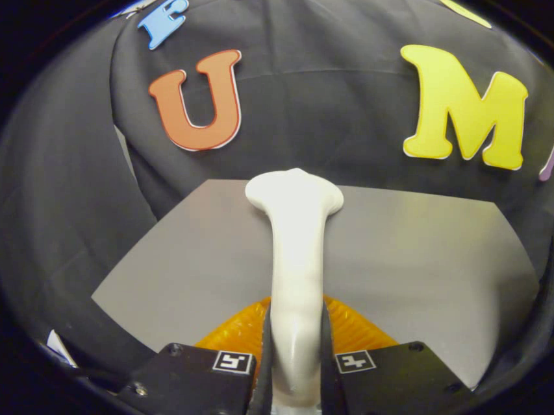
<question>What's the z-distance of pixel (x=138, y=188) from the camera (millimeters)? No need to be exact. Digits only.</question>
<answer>546</answer>
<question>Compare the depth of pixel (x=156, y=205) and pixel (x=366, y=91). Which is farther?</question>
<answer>pixel (x=156, y=205)</answer>
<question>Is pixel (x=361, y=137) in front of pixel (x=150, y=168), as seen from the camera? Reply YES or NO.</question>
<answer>YES</answer>
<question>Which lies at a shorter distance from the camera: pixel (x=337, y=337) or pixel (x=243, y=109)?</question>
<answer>pixel (x=337, y=337)</answer>
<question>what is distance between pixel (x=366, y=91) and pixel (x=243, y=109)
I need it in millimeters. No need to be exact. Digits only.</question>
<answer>243</answer>
